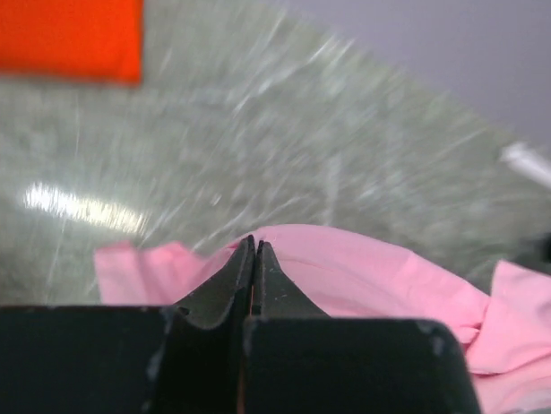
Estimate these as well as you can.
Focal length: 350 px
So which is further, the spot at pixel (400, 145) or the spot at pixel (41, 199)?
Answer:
spot at pixel (400, 145)
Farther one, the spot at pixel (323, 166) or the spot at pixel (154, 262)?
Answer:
spot at pixel (323, 166)
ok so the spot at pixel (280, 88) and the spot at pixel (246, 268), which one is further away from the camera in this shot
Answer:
spot at pixel (280, 88)
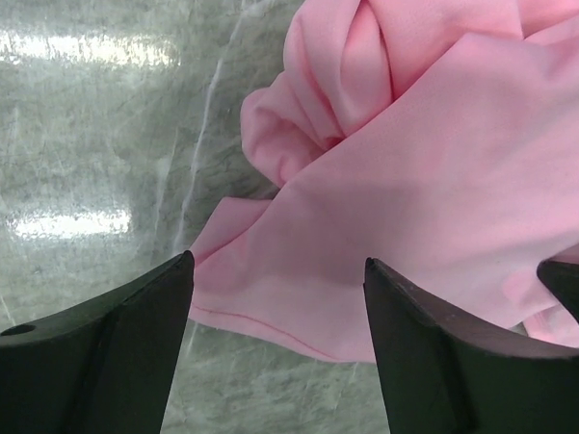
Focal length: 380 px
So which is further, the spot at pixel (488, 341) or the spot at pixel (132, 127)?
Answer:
spot at pixel (132, 127)
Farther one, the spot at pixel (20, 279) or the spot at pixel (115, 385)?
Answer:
spot at pixel (20, 279)
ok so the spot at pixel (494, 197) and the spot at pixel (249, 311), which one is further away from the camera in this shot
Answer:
spot at pixel (249, 311)
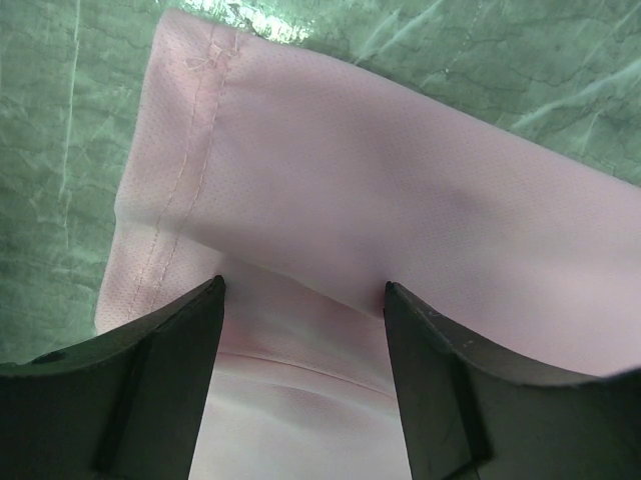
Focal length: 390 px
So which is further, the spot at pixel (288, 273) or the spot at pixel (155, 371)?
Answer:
spot at pixel (288, 273)
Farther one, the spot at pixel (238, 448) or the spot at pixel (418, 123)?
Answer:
spot at pixel (238, 448)
